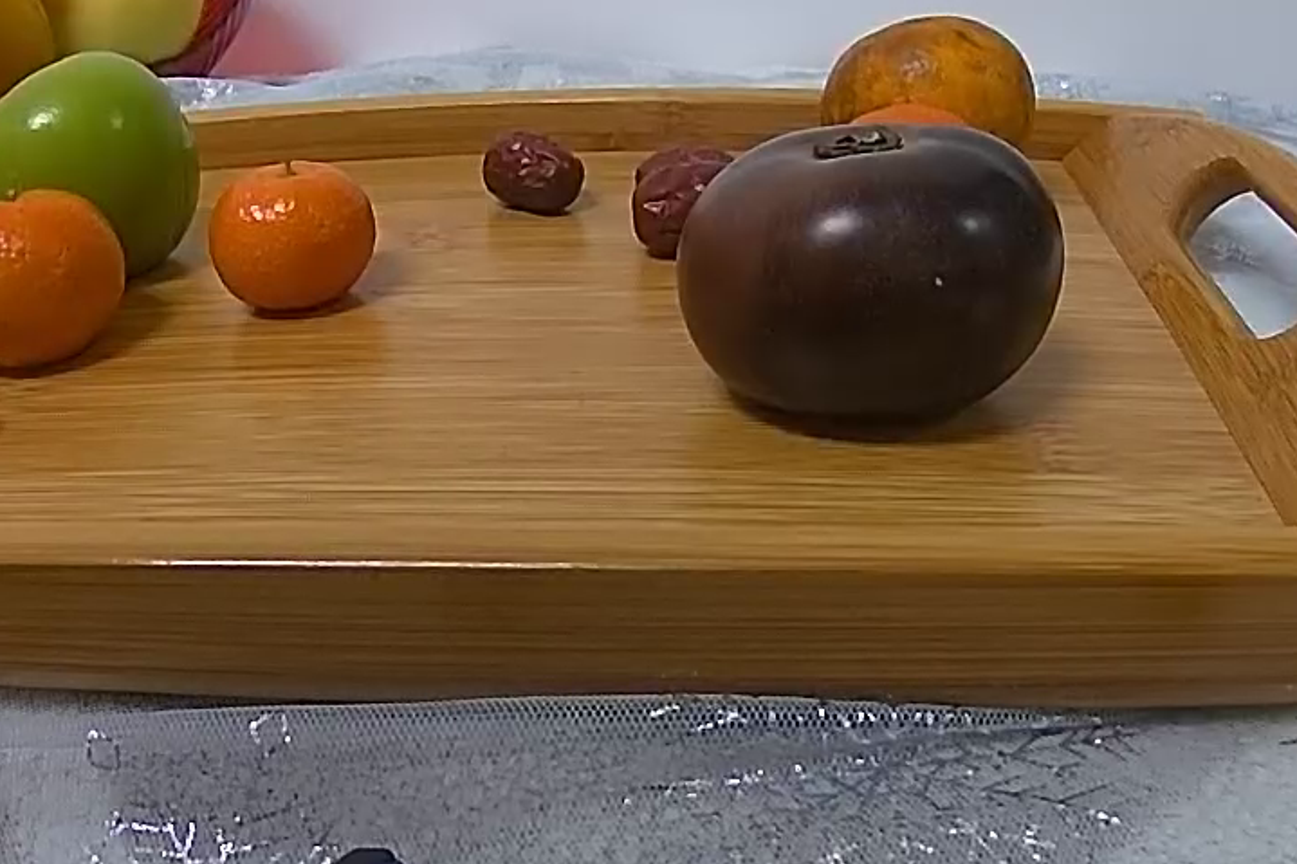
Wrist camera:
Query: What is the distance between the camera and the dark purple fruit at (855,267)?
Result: 20.3 cm
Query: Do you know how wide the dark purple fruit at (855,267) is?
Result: 6.3 cm
